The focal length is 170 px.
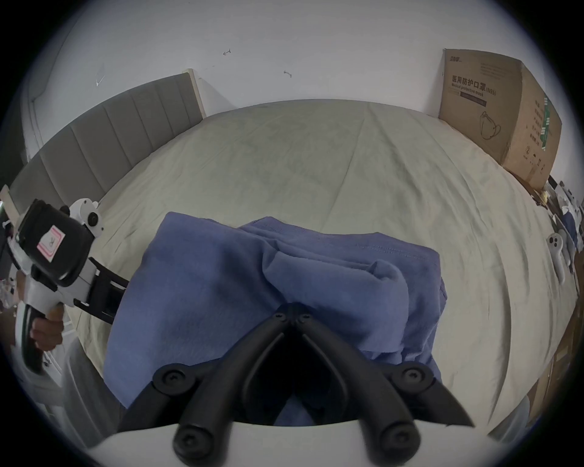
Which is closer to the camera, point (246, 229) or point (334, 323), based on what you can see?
point (334, 323)

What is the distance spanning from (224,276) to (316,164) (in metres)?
0.197

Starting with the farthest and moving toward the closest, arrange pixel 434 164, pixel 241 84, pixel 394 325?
1. pixel 241 84
2. pixel 434 164
3. pixel 394 325

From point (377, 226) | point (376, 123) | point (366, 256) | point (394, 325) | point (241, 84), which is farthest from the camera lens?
point (241, 84)

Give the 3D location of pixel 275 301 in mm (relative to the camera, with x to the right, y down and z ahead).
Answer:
(-11, 47, 114)

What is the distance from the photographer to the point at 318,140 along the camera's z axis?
304mm

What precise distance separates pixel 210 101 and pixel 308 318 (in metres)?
1.297

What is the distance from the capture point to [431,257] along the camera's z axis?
0.341 ft

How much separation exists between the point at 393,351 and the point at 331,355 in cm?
5.4

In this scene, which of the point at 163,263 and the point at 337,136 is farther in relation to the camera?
the point at 337,136

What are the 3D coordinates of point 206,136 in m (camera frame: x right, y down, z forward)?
(-0.276, -0.319, 0.465)

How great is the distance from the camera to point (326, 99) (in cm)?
72.6

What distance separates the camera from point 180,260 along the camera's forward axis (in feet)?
0.423

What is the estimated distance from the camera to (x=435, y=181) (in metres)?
0.195

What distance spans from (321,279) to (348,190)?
13.1 cm

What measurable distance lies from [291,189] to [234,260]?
0.116 meters

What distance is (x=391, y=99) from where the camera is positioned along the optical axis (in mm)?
680

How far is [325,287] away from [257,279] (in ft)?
0.162

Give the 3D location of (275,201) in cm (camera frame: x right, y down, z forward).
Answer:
(-1.9, -3.7, 19.4)

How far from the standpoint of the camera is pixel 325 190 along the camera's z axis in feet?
0.648

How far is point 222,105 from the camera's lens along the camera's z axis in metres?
0.860

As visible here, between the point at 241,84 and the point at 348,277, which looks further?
the point at 241,84

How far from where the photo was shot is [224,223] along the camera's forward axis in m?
0.180
